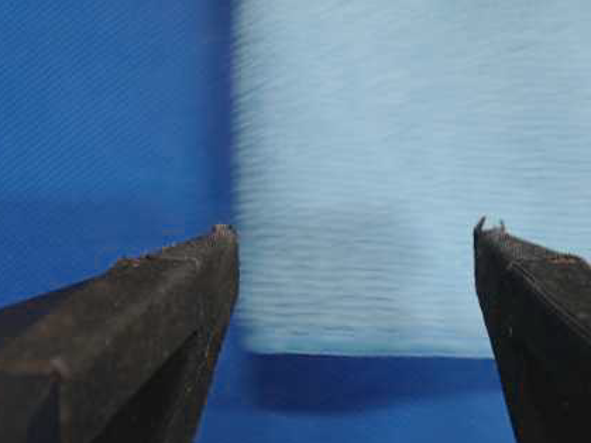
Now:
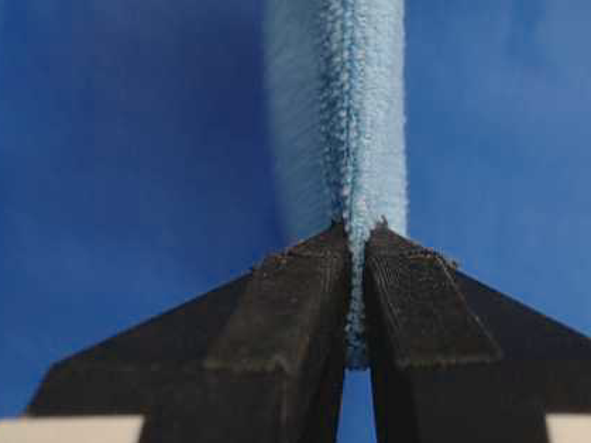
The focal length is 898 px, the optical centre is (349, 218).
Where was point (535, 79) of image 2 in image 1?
out of view
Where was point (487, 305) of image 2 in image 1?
on the gripper
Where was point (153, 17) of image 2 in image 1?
out of view
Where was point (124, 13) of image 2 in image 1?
out of view
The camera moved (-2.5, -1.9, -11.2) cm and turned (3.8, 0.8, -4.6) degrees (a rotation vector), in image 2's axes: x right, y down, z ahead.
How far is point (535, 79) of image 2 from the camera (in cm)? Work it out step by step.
Same point in image 1: out of view, so can't triangulate
Depth by eye ≈ 30.8 cm
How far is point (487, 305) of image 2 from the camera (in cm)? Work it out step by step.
Same point in image 1: it moves with the camera, so can't triangulate
Depth by eye ≈ 10.3 cm
